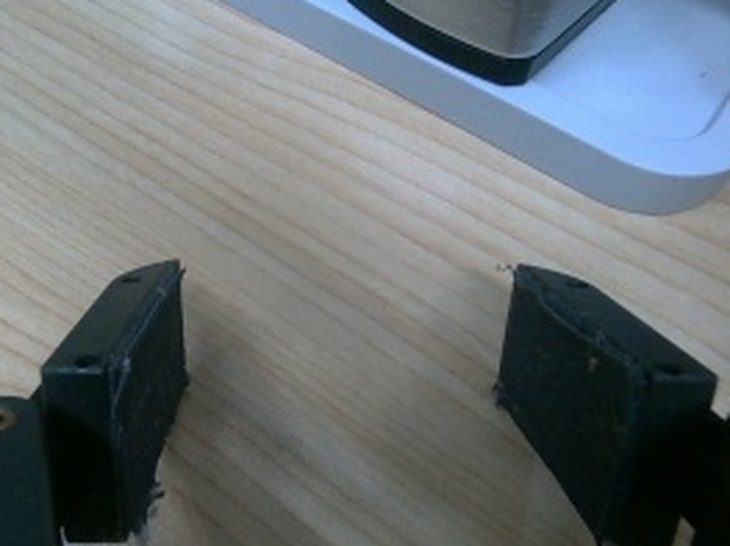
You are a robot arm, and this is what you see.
Which is nearest the camera out of point [595, 394] and point [317, 220]?
Answer: point [595, 394]
Tell me if point [567, 311] is farther away than point [140, 137]. Write 1 for yes and 0 for no.
Answer: 0
If I'm looking through this camera, how far away is point [326, 245]?
Answer: 0.12 metres
From the camera, how far is point [309, 361]?
Answer: 0.11 metres
depth of point [284, 206]
Answer: 0.13 metres
Point [284, 206] and point [140, 137]: distance?
Answer: 0.04 metres
Kindly provide the distance between point [595, 394] and point [567, 311].
Answer: 0.01 metres
